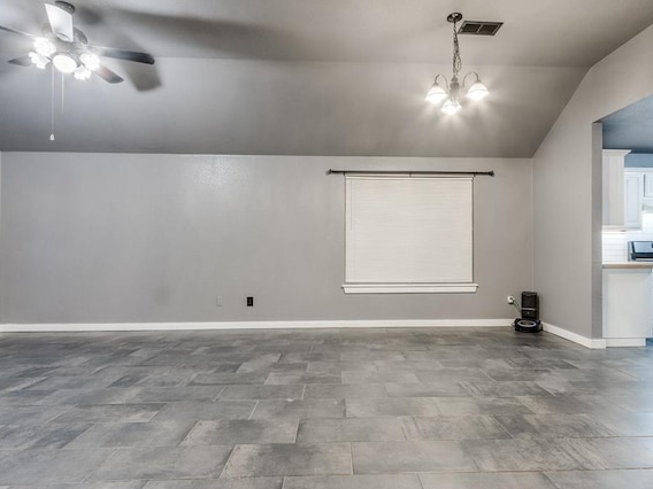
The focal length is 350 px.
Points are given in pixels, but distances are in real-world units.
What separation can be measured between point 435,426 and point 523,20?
3.32m

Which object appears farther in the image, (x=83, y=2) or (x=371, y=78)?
(x=371, y=78)

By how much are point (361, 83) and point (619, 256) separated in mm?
4226

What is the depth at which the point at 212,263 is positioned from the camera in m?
4.69

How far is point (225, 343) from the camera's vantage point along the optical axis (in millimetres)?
4001

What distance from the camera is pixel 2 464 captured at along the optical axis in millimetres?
1750

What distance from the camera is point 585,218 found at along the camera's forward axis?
13.0 feet

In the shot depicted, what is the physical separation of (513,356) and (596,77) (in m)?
3.12

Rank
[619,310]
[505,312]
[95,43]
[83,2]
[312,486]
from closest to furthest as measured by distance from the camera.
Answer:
[312,486]
[83,2]
[95,43]
[619,310]
[505,312]

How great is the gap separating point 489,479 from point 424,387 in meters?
1.09

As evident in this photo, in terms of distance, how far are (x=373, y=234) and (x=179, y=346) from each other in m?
2.83

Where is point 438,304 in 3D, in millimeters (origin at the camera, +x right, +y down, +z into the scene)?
(1552, 838, 4888)

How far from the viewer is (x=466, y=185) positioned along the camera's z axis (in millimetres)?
4935

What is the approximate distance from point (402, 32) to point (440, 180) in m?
2.24

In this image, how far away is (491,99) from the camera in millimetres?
4120

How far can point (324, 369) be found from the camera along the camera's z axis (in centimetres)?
318

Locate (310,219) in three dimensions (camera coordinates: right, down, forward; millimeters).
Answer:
(-224, -346, 4784)

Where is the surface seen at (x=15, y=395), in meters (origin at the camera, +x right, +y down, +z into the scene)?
(-2.37, 1.15, 2.55)

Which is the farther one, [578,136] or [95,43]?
[578,136]

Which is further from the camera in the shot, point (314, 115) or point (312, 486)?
point (314, 115)

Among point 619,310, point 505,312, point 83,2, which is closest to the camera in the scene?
point 83,2

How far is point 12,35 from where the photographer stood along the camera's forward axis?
3.12 m

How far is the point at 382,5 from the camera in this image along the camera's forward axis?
9.08ft
